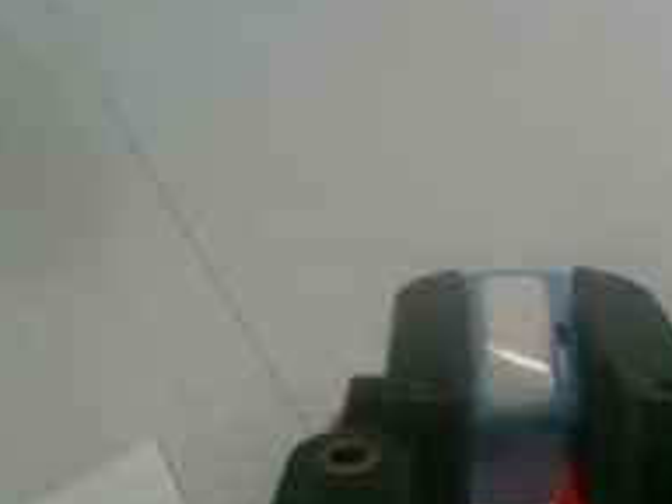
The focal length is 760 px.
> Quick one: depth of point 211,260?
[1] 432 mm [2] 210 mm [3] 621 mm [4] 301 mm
[2] 210 mm
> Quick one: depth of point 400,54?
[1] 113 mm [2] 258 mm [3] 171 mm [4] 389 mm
[2] 258 mm
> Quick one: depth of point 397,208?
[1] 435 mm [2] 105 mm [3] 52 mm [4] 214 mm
[4] 214 mm
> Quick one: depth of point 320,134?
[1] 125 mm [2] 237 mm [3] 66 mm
[2] 237 mm
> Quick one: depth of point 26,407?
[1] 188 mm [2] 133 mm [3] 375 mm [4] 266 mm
[1] 188 mm
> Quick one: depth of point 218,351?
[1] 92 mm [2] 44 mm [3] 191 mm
[3] 191 mm
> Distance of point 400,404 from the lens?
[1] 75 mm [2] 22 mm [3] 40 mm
[1] 75 mm
